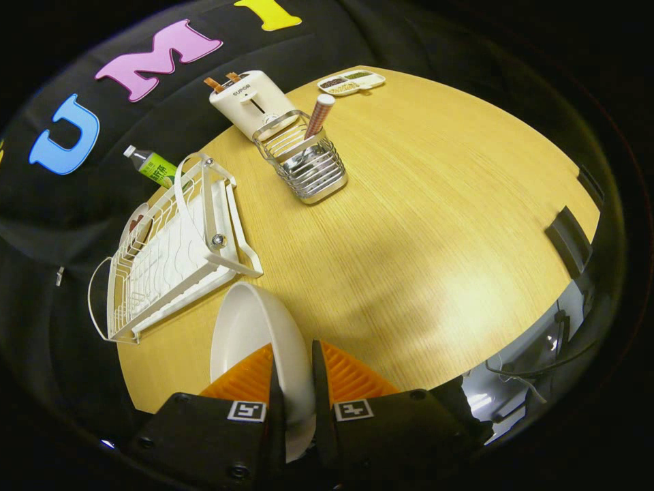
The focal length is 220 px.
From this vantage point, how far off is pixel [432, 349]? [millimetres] Around 166 mm.
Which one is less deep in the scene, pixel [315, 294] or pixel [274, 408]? Pixel [274, 408] is nearer the lens.
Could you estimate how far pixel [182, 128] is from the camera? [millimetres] Maybe 513 mm.
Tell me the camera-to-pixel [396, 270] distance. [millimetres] 214 mm from the camera.
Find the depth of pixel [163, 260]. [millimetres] Looks like 366 mm.
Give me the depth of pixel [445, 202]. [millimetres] Around 221 mm.
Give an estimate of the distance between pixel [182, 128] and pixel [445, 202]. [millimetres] Straight line: 759 mm.
